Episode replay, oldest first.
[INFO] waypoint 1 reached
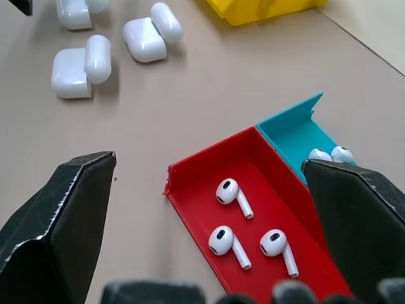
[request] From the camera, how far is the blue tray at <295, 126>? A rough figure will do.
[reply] The blue tray at <295, 126> appears at a camera distance of 25 cm.
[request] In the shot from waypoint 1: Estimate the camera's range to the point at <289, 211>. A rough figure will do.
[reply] The camera sees the point at <289, 211> at a depth of 21 cm.
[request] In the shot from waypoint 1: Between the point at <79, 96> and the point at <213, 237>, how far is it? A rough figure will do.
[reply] A straight line from the point at <213, 237> to the point at <79, 96> would be 15 cm long.
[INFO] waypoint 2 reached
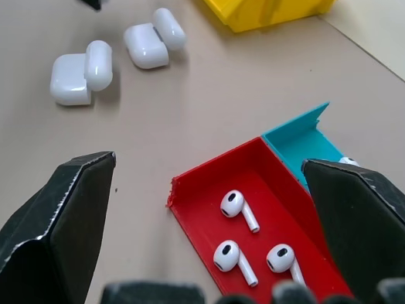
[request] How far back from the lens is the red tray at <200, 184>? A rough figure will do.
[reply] From the viewpoint of this photo, the red tray at <200, 184> is 20 cm away.
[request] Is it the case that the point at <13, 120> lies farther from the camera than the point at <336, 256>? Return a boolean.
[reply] true
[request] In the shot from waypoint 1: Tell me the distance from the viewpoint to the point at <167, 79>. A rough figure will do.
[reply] The point at <167, 79> sits 27 cm from the camera.
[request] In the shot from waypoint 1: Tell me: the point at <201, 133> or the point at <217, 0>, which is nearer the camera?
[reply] Looking at the point at <201, 133> and the point at <217, 0>, what sits nearer the lens is the point at <201, 133>.
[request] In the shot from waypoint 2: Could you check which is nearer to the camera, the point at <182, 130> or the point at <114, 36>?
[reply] Between the point at <182, 130> and the point at <114, 36>, the one that comes first in depth is the point at <182, 130>.
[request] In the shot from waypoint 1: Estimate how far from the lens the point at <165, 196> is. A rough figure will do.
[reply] The point at <165, 196> is at a depth of 21 cm.
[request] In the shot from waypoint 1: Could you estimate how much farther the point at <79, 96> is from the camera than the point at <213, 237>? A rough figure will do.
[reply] Relative to the camera, the point at <79, 96> is deeper than the point at <213, 237> by 6 cm.
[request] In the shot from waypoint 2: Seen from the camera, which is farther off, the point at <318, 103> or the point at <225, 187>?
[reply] Given the point at <318, 103> and the point at <225, 187>, the farther one from the lens is the point at <318, 103>.
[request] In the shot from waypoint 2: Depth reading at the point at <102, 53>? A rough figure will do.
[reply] The point at <102, 53> appears at a camera distance of 24 cm.
